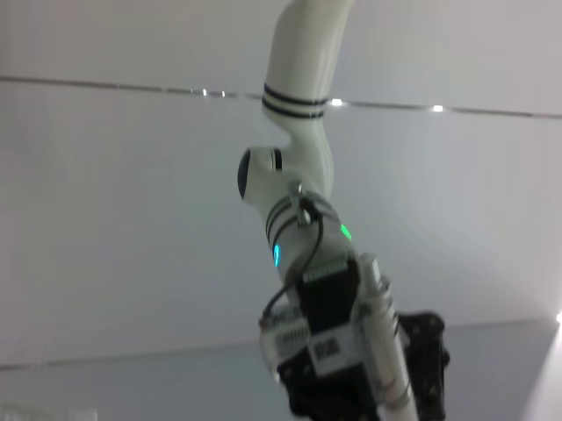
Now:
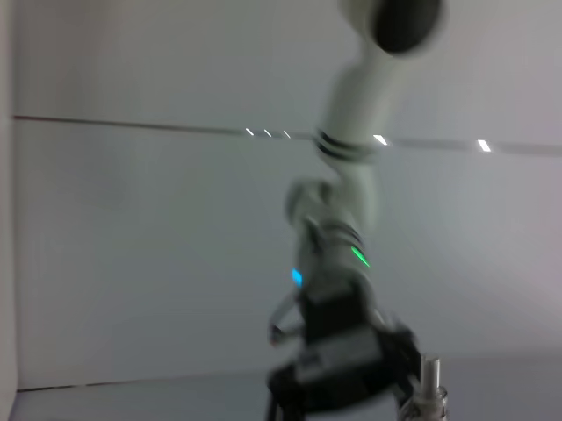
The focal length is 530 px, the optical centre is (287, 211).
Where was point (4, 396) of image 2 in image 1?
out of view
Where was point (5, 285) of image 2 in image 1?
out of view
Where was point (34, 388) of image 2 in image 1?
out of view
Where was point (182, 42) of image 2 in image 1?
out of view
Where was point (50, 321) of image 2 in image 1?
out of view
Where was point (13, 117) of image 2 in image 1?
out of view
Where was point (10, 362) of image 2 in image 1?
out of view
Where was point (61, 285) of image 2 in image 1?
out of view
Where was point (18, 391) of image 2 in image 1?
out of view
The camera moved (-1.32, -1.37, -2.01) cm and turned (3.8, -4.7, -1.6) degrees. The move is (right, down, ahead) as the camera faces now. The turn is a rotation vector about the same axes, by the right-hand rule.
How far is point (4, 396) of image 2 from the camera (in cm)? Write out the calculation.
In image 1: out of view, so can't triangulate
Depth by eye ≈ 69.0 cm
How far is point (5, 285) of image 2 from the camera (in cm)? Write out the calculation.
In image 1: out of view, so can't triangulate
Depth by eye ≈ 67.2 cm
